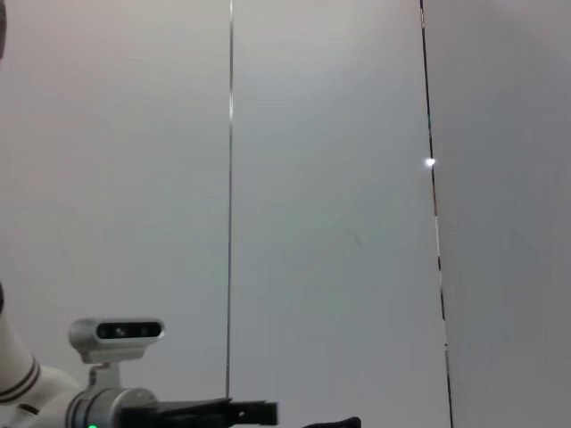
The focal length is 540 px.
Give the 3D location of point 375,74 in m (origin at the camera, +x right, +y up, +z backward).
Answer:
(0.164, 0.277, -1.065)

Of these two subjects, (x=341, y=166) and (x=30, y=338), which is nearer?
(x=30, y=338)

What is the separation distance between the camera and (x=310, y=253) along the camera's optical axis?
0.95 metres

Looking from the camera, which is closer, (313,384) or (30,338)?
(30,338)

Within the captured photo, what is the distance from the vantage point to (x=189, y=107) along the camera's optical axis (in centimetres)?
93.2

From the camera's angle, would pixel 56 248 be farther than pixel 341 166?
No

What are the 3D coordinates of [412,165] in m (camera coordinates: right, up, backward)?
(0.235, 0.097, -1.050)

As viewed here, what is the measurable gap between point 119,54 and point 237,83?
20.2 cm

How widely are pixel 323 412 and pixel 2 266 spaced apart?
0.55 meters

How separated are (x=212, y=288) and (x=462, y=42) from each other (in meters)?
0.63

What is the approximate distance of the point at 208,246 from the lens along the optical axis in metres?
0.90

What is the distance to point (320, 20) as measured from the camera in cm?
105.0

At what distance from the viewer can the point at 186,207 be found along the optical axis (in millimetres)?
898

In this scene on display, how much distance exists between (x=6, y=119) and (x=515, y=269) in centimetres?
81.7

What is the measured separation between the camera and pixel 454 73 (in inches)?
39.93

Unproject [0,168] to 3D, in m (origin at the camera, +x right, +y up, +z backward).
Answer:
(-0.435, 0.071, -0.815)

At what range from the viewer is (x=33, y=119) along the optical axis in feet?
2.77

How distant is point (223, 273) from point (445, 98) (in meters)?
0.54

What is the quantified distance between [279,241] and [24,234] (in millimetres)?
398

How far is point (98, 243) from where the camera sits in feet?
2.76

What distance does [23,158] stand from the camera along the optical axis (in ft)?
2.72
